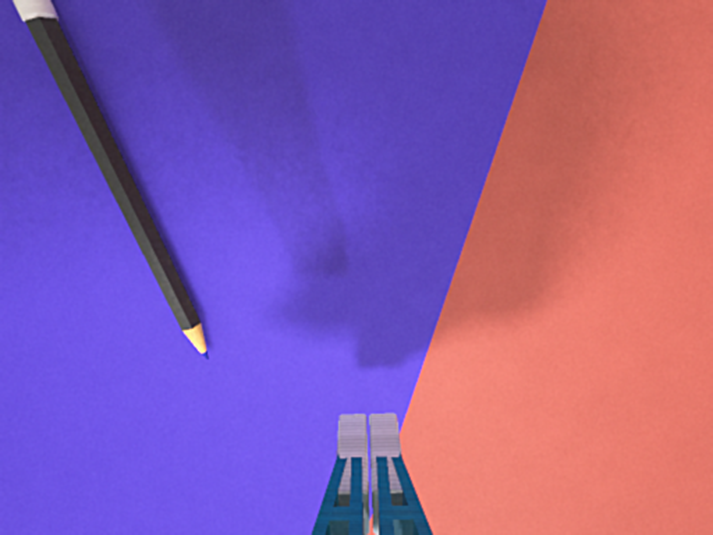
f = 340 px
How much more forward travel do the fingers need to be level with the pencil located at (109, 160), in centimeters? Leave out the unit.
2.4
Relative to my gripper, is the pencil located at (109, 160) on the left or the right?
left
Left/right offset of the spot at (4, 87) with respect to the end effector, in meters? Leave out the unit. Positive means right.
-0.122
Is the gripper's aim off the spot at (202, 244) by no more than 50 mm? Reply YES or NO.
NO
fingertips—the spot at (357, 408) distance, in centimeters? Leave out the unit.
4.4
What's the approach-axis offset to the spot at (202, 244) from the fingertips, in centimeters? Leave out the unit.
3.4
